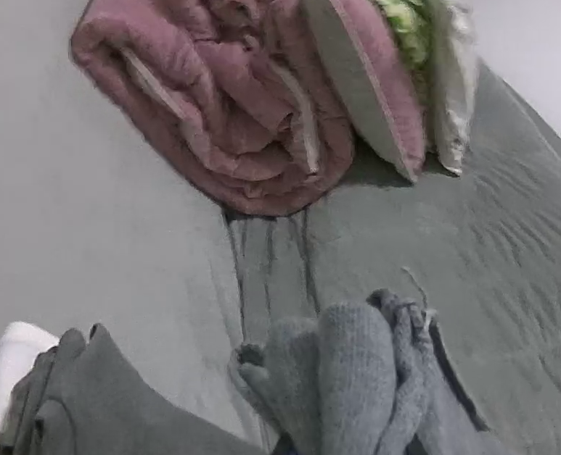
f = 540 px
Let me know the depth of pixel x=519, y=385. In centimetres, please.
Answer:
About 67.7 cm.
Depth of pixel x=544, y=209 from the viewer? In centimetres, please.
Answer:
About 87.3 cm.
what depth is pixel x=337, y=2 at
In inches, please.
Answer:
About 28.5 in.
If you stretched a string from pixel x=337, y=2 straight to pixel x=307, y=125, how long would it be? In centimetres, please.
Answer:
About 22.1 cm.
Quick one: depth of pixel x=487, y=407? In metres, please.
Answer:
About 0.666 m.
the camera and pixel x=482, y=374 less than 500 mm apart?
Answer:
No.
